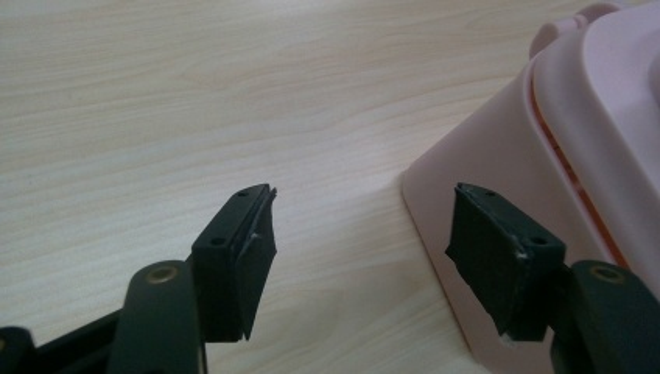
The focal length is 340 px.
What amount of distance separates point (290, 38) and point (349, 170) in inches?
4.29

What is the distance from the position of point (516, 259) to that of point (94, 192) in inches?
8.61

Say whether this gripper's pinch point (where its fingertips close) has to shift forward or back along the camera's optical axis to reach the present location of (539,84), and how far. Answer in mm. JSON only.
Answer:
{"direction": "forward", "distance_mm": 18}

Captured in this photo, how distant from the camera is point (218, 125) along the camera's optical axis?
22.2 centimetres

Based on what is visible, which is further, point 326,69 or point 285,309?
point 326,69

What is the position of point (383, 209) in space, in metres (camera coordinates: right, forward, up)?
(0.037, 0.232, -0.015)

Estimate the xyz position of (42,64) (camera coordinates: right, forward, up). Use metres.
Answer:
(-0.179, 0.209, 0.076)

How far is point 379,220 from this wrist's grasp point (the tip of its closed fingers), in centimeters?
11.9

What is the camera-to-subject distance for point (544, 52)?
5.28 inches

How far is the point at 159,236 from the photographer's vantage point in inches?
7.83

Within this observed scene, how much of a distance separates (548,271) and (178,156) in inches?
8.02

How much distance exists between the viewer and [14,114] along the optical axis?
199mm

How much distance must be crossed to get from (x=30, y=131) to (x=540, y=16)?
408mm

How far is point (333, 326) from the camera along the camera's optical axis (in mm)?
207

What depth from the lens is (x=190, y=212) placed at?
0.674 ft

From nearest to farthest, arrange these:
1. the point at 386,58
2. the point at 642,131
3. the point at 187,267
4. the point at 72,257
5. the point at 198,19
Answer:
1. the point at 187,267
2. the point at 642,131
3. the point at 72,257
4. the point at 198,19
5. the point at 386,58

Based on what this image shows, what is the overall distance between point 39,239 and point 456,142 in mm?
234

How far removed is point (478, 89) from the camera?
27.4cm

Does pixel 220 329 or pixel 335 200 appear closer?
pixel 220 329

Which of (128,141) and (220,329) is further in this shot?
(128,141)

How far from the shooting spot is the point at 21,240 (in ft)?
0.604

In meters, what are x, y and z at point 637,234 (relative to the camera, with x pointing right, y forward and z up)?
(0.112, 0.122, -0.017)

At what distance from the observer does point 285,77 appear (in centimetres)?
24.1

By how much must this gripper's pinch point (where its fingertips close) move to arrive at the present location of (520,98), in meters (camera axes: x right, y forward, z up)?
(0.068, 0.024, 0.044)

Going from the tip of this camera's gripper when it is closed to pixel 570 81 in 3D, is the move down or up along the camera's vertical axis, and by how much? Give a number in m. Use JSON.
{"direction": "up", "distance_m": 0.046}

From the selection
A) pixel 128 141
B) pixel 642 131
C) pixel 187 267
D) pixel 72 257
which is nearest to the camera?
pixel 187 267

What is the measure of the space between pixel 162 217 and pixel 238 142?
6.5cm
